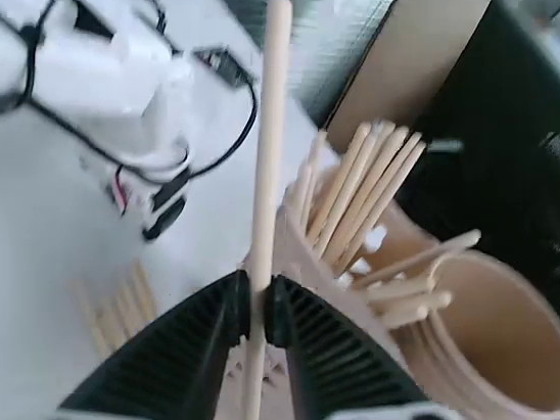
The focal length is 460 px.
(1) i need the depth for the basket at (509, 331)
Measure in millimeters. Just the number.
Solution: 231
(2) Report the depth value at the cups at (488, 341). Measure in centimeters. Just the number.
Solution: 23.7
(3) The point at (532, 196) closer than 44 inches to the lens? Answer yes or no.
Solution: Yes.
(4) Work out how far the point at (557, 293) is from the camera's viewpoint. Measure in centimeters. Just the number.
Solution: 62.9
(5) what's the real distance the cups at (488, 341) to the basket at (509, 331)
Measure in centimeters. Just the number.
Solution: 1.2
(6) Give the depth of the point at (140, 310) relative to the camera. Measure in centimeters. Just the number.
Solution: 32.8
